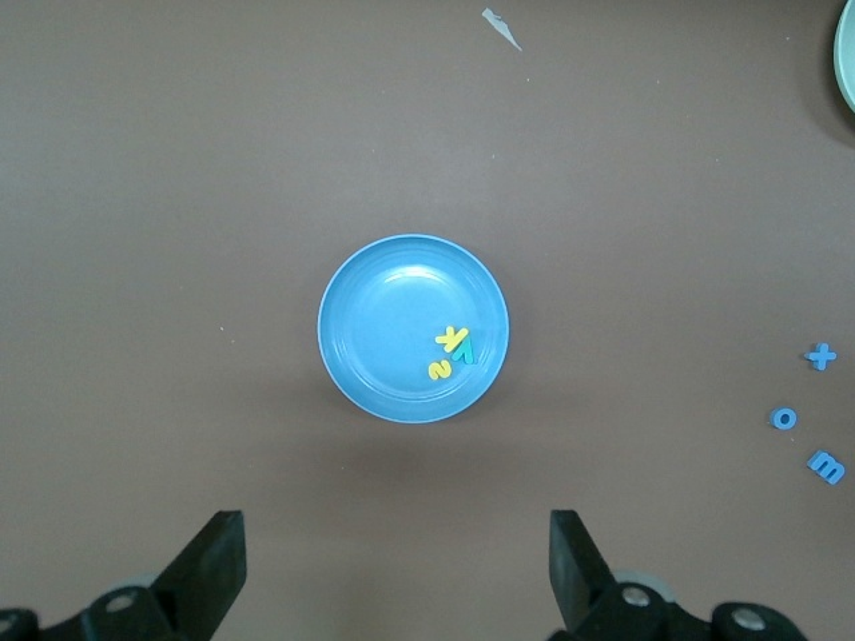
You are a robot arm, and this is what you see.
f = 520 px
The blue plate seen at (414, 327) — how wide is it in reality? 0.195 m
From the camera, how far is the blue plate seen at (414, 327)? 0.552 m
